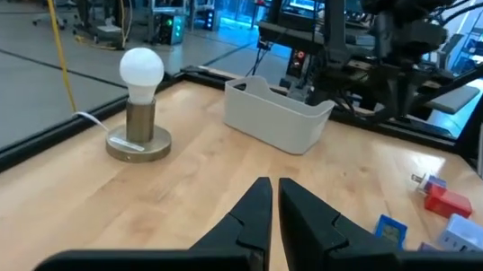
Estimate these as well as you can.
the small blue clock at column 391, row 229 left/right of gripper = right
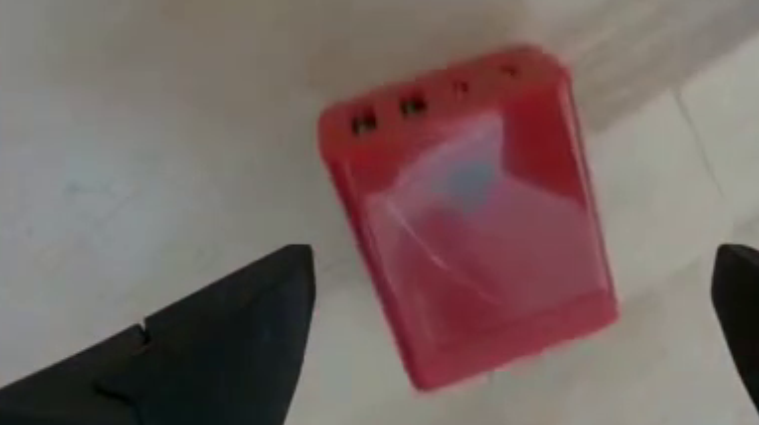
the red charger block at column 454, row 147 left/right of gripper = left
